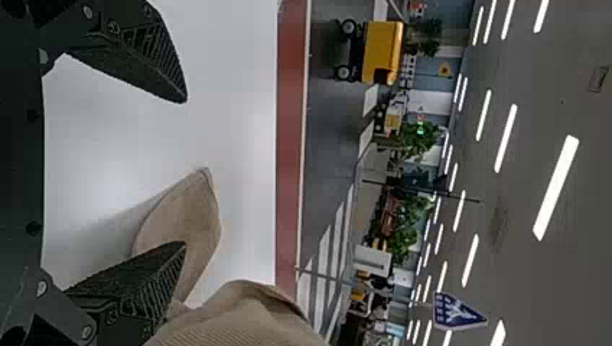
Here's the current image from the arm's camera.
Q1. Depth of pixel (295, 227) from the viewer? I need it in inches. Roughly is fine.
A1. 137in

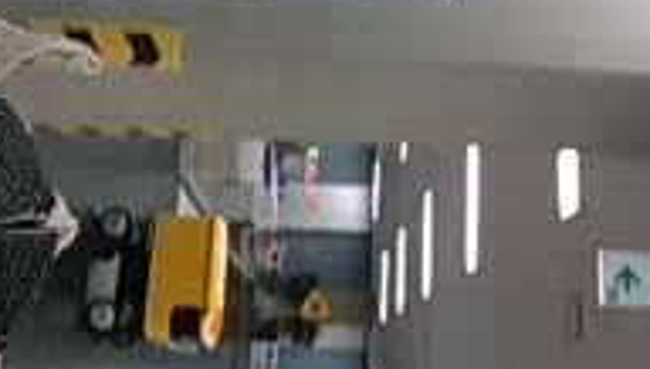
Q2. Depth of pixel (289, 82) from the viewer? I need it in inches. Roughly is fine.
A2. 94in

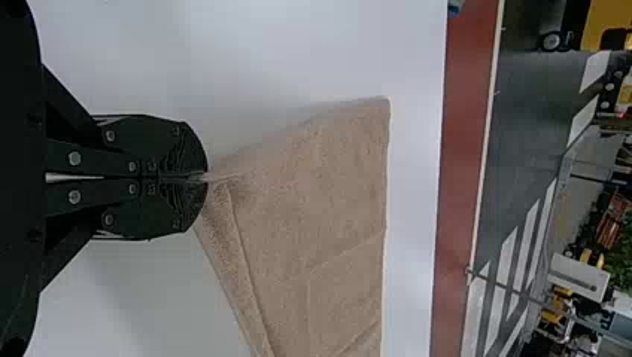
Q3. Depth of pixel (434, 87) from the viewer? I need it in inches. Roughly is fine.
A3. 20in

